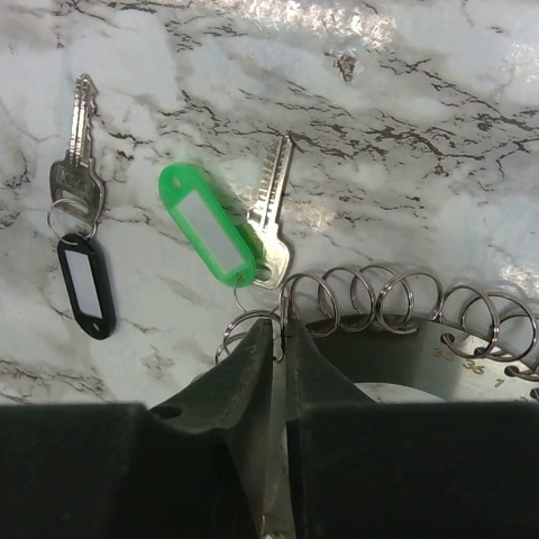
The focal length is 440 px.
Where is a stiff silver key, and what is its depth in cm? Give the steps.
Position in the image: (263, 216)
Edges: (267, 287), (271, 149)
Span in the image = √((271 - 267)² + (287 - 149)²) = 138 px
True span ≈ 4.7 cm
Depth = focal length · true span / span in the image = 440 · 4.7 / 138 = 15.0 cm
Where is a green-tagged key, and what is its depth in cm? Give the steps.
Position in the image: (190, 202)
Edges: (171, 165), (241, 286)
Span in the image = √((241 - 171)² + (286 - 165)²) = 140 px
True span ≈ 4.8 cm
Depth = focal length · true span / span in the image = 440 · 4.8 / 140 = 15.1 cm
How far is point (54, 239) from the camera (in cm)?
18.2
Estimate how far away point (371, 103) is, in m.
0.127
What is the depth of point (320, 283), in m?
0.152
